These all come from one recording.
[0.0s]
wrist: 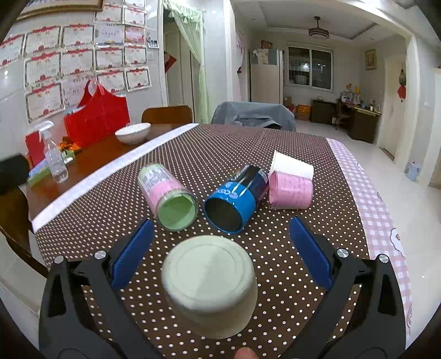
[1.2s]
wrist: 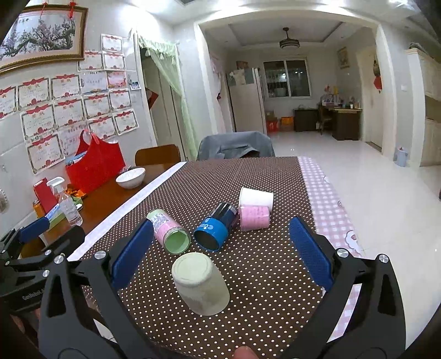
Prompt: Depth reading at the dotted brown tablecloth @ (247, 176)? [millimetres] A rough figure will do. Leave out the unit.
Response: 659

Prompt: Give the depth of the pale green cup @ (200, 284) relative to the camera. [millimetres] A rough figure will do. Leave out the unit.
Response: 178

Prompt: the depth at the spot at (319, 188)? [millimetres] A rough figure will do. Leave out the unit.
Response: 487

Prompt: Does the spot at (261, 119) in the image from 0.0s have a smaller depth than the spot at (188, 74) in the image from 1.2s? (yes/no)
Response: yes

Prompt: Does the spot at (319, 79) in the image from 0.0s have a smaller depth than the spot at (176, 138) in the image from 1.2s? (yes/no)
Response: no

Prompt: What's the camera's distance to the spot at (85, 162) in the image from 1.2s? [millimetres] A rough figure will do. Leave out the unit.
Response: 767

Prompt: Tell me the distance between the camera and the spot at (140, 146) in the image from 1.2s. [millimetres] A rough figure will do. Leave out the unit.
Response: 1521

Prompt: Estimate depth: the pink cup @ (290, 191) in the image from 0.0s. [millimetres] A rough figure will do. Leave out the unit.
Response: 248

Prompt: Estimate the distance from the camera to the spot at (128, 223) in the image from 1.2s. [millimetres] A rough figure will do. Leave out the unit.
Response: 480

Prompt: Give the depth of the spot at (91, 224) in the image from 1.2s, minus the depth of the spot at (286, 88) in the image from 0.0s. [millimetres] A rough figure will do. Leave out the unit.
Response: -3675

